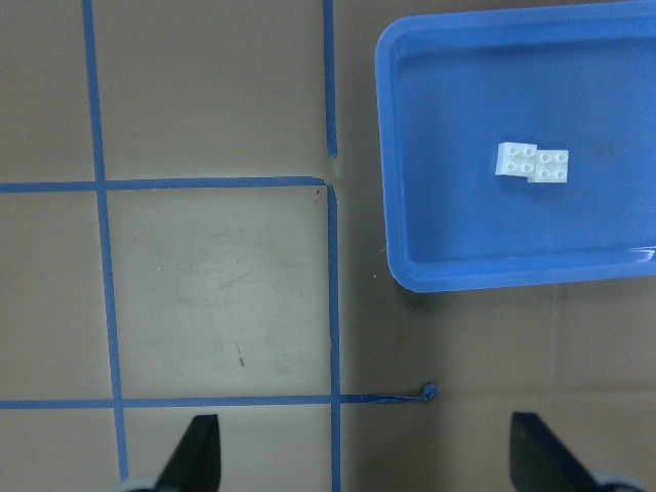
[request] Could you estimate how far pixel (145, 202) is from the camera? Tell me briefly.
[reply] I'd say 0.499m.
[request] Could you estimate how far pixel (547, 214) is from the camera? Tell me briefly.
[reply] I'd say 0.501m.
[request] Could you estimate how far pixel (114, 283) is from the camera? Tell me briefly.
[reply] I'd say 0.509m.
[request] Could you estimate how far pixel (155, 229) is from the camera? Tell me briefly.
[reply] I'd say 0.502m.
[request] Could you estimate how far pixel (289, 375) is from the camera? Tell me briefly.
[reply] I'd say 0.523m.
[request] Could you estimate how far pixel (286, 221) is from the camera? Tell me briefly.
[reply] I'd say 0.501m.
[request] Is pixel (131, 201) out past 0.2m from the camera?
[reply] Yes.
